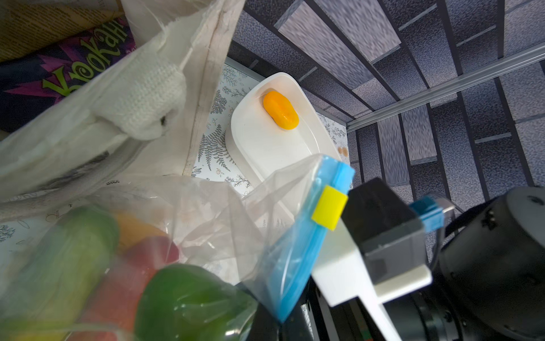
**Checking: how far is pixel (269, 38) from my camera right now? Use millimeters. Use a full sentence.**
The depth of pixel (269, 38) is 461mm.

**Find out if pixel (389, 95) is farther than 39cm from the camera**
yep

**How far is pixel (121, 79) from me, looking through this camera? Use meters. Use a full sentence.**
Pixel (121, 79) lies at roughly 0.091m from the camera.

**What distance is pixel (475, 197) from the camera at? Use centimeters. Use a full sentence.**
The depth of pixel (475, 197) is 57.5cm.

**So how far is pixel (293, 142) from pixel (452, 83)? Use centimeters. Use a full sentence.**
Pixel (293, 142) and pixel (452, 83) are 57.3cm apart.

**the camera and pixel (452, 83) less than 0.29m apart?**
nope

